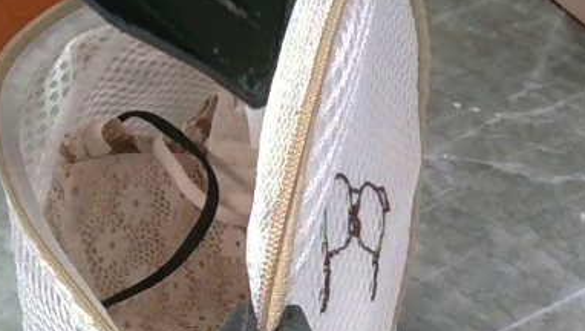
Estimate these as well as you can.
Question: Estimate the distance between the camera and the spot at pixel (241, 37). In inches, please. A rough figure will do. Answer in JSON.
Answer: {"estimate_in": 8}

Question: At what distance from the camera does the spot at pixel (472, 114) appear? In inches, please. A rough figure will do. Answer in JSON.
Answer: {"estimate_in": 15}

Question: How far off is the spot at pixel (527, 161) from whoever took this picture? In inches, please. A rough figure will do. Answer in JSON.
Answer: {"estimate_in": 14}

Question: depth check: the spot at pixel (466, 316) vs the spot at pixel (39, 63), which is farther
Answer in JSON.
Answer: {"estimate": "spot at pixel (466, 316)"}

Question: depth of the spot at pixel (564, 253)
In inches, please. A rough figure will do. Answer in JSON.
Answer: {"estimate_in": 13}

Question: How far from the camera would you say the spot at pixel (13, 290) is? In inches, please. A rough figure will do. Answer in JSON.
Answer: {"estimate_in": 13}

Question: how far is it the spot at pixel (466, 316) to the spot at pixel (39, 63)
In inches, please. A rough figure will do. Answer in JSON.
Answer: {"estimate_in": 9}

